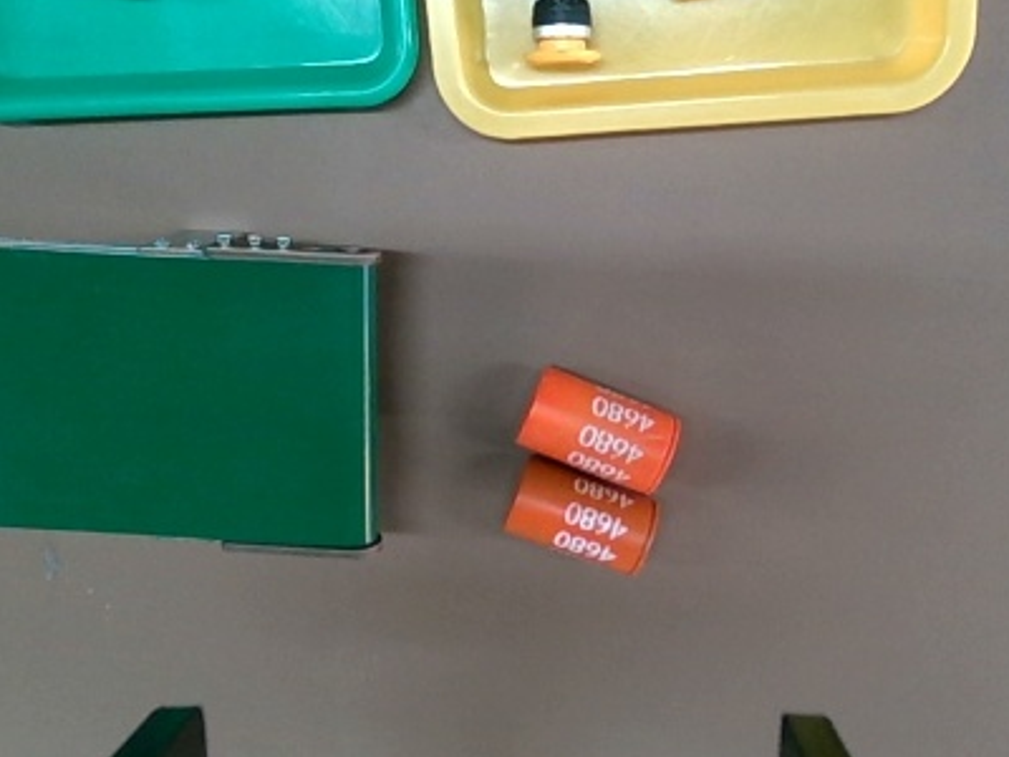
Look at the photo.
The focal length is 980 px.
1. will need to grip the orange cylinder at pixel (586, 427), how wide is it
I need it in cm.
roughly 4.5 centimeters
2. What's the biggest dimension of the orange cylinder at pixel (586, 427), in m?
Somewhere around 0.080 meters.
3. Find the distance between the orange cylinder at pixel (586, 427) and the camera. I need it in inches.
It's about 20.5 inches away.
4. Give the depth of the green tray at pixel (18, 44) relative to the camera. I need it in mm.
It's roughly 510 millimeters from the lens.
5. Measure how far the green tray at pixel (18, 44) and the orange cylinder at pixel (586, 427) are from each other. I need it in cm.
roughly 36.2 centimeters
